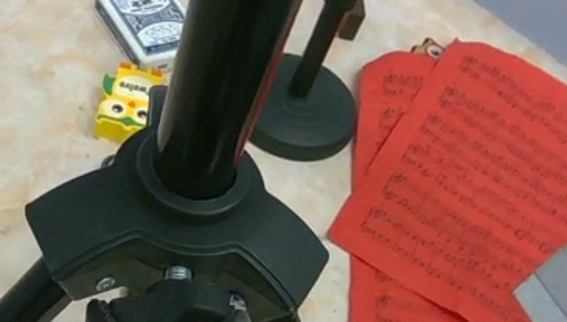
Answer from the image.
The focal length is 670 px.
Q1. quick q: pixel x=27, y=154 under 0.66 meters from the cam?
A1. Yes

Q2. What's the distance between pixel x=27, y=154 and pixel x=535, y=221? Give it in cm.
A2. Just about 40 centimeters.

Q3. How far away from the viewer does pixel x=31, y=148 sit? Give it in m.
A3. Somewhere near 0.47 meters.

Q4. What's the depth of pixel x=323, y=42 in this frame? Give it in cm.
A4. Approximately 52 centimeters.

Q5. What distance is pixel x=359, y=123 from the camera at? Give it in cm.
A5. 58 centimeters, roughly.

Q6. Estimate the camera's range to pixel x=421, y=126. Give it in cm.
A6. 59 centimeters from the camera.

